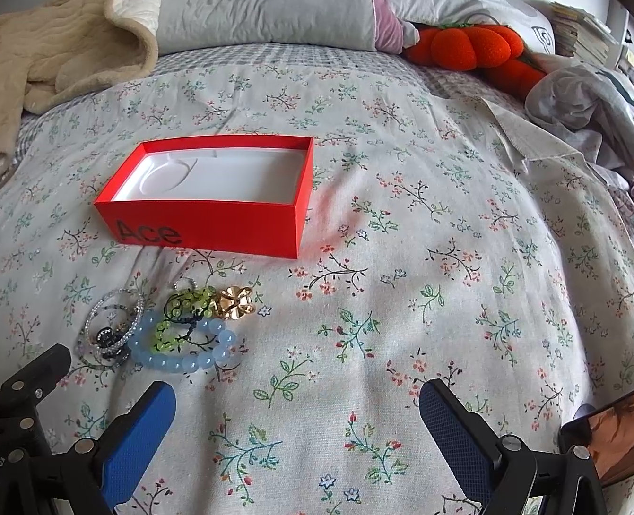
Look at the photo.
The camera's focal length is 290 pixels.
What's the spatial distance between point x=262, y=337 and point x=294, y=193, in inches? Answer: 4.3 in
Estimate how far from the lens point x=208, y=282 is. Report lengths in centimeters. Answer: 21.2 cm
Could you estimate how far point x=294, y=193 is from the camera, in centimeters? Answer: 21.8 cm
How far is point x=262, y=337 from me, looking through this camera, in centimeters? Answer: 19.1 cm
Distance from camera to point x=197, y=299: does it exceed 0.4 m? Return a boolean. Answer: false
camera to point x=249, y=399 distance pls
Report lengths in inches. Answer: 6.3 in
